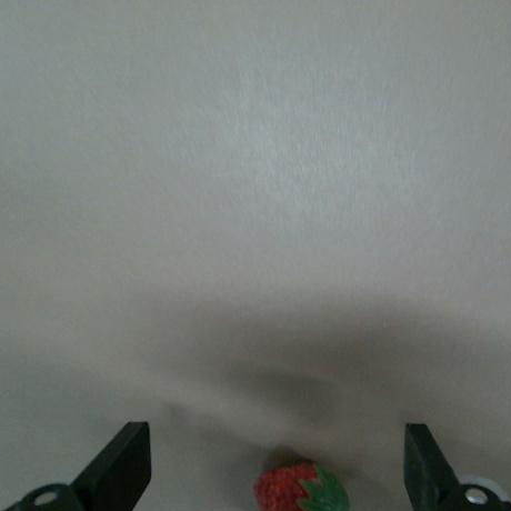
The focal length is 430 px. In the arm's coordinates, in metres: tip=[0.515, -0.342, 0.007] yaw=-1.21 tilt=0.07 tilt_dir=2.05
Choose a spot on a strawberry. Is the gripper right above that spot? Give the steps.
Strawberry: pixel (302, 499)
Going straight down, the gripper lands at: (283, 417)
Error right in the picture ≈ 0.010 m
Error up in the picture ≈ -0.020 m
Picture right, in the arm's axes = (cos(yaw), sin(yaw)) = (cos(-1.21), sin(-1.21)) = (0.353, -0.936)
Picture up, in the arm's axes = (-sin(yaw), cos(yaw)) = (0.936, 0.353)
Move = error right * picture right + error up * picture up = 0.010 * (0.353, -0.936) + (-0.020) * (0.936, 0.353) = (-0.015, -0.016) m
Goal = tip + move = (0.515, -0.342) + (-0.015, -0.016) = (0.500, -0.358) m
Length of the move = sqrt((-0.015)^2 + (-0.016)^2) = 0.022 m
Lined up (within 0.02 m)? 0.022 >= 0.02, so no
